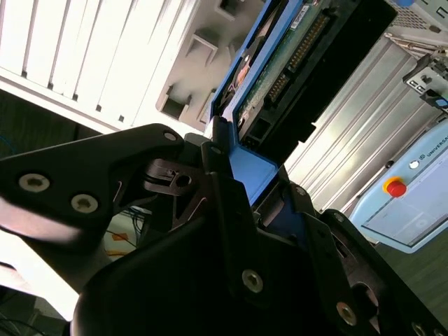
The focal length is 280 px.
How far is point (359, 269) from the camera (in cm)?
10.5
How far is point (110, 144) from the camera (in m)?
0.09
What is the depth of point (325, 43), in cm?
11.3
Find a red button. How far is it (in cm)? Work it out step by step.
Position in the image: (395, 188)
Edge pixels: (390, 182), (402, 195)
Span in pixels = √((402 − 390)² + (195 − 182)²) = 18 px
Real span ≈ 3.0 cm
Depth = focal length × real span ÷ span in pixels = 280 × 3.0 ÷ 18 = 46.7 cm
